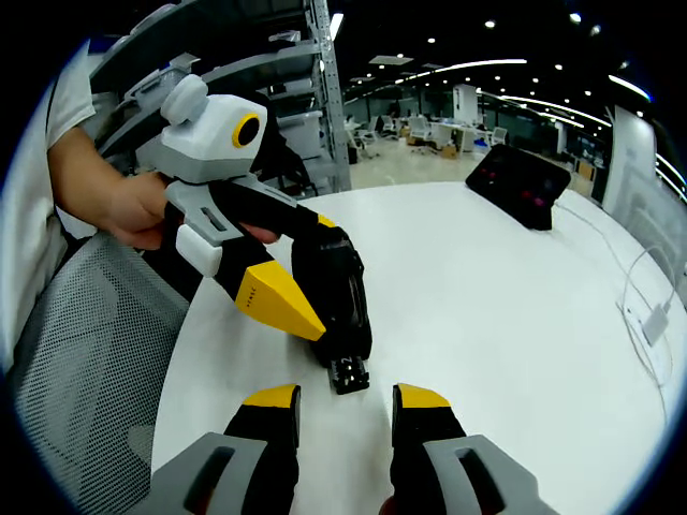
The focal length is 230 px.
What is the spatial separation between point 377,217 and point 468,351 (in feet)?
0.895

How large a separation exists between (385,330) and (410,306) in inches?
1.53

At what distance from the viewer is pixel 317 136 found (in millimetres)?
1069

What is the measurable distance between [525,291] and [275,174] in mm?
1039

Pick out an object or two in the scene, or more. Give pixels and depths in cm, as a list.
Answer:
- black tape measure (341, 289): 15.6 cm
- blade hook (349, 376): 15.7 cm

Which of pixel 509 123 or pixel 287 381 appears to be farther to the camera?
pixel 509 123

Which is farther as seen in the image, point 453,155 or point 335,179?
point 453,155

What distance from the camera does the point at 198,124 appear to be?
93 millimetres

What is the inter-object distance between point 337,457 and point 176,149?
22.6 centimetres

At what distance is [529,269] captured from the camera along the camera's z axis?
0.226 metres

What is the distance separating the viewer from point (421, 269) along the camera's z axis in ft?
0.855

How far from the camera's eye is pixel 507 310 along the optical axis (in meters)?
0.190

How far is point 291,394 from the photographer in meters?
0.094

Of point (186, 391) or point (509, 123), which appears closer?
point (186, 391)

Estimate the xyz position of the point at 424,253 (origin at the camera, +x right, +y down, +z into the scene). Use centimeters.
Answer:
(10.1, -2.4, 28.5)

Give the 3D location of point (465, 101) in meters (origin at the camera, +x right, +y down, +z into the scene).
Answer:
(2.543, -3.693, 3.358)

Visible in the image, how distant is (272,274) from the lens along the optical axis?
4.36 inches

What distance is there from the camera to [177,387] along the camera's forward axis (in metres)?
0.162
